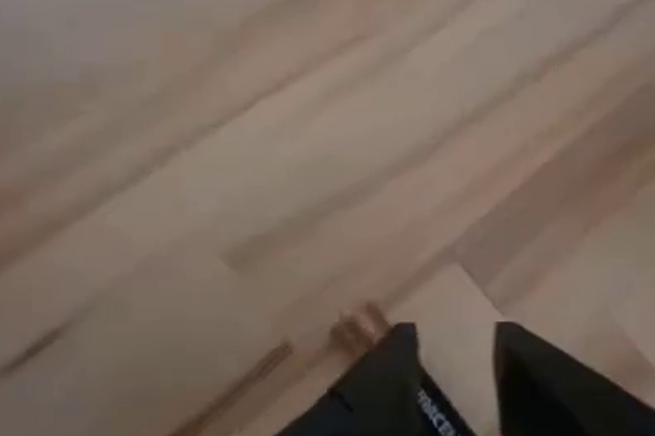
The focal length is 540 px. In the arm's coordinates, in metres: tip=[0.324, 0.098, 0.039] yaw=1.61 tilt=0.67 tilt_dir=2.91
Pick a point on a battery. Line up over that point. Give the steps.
Battery: at (441, 431)
Where the gripper would land: (411, 364)
Offset right in the image ≈ 0.005 m
Offset up in the image ≈ -0.017 m
Image right, in the arm's axes = (cos(yaw), sin(yaw)) = (cos(1.61), sin(1.61)) = (-0.039, 0.999)
Image up, in the arm's axes = (-sin(yaw), cos(yaw)) = (-0.999, -0.039)
Move = offset right · image right + offset up · image up = 0.005 · (-0.039, 0.999) + (-0.017) · (-0.999, -0.039) = (0.017, 0.006) m
Target = tip + move = (0.324, 0.098) + (0.017, 0.006) = (0.341, 0.104) m
Length of the move = √(0.017² + 0.006²) = 0.018 m
Lined up before the move (within 0.02 m)? 0.018 < 0.02, so yes
